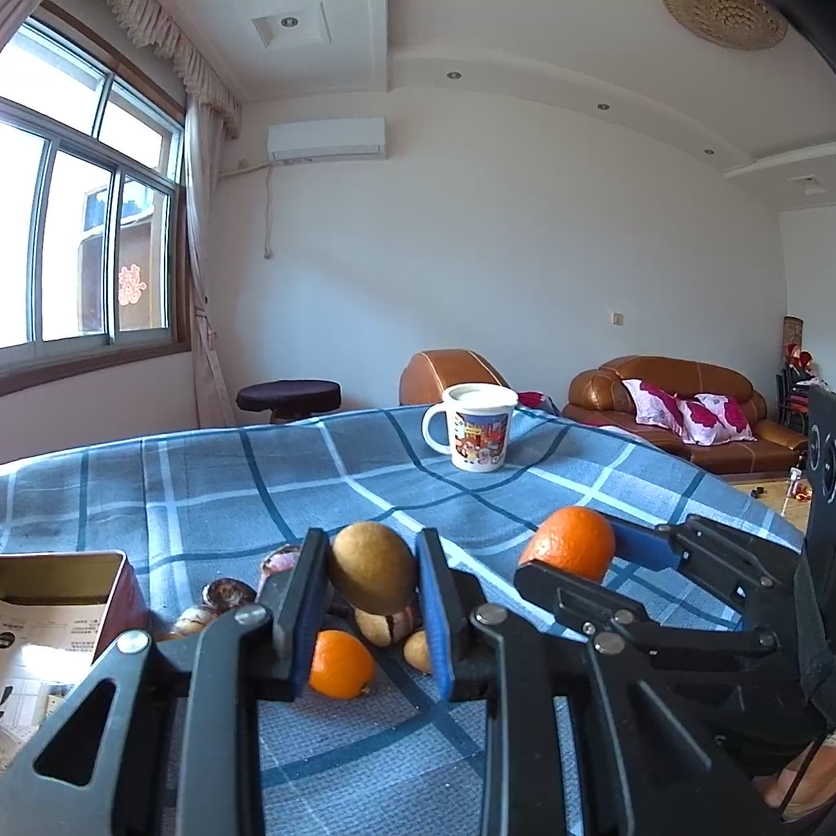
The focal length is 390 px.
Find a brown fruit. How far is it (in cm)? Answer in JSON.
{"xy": [370, 558], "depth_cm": 10.3}
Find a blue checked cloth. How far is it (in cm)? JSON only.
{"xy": [195, 506], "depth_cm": 37.5}
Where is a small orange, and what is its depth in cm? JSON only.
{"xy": [341, 663], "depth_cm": 17.3}
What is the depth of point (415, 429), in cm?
55.3
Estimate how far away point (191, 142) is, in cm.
162.4
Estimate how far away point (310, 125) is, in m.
1.953
